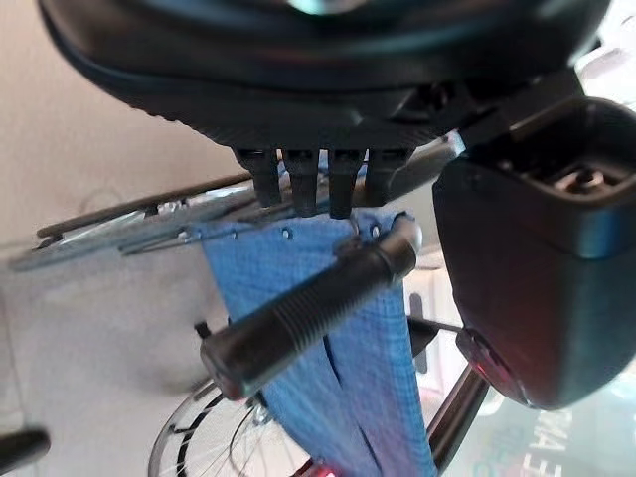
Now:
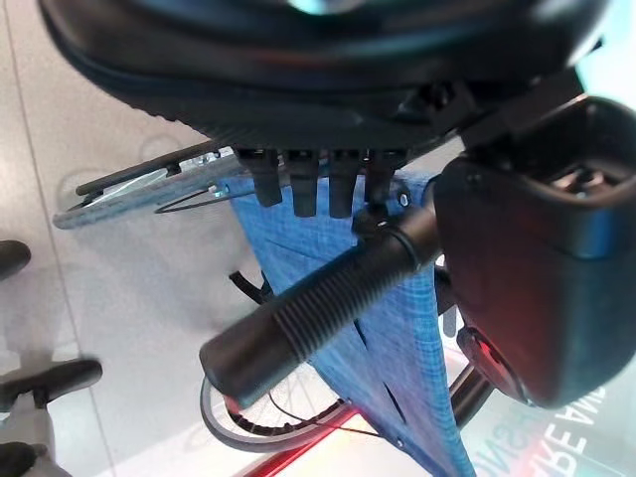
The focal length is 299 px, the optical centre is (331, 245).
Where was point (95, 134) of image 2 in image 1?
[57, 188]
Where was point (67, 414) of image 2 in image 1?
out of view
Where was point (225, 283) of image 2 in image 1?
[187, 338]
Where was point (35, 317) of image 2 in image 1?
out of view
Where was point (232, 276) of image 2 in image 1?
[196, 326]
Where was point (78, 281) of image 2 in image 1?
[26, 342]
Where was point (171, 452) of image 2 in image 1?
out of view
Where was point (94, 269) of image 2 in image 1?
[46, 328]
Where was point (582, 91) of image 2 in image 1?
on the gripper
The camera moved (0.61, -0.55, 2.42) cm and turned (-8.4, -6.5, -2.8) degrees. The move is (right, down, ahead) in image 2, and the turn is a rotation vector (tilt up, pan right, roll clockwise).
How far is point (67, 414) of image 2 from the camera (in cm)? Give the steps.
Same point in image 1: out of view, so can't triangulate
Depth ≈ 63.9 cm
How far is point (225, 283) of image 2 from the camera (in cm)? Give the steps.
Same point in image 1: (187, 338)
Lens distortion: small
Corrected for the turn = (187, 338) rotated by (8.4, 6.5, 2.8) degrees = (228, 283)
Parallax in x = 228 - 225 = 3 px, too small to triangulate
Depth ≈ 85.4 cm
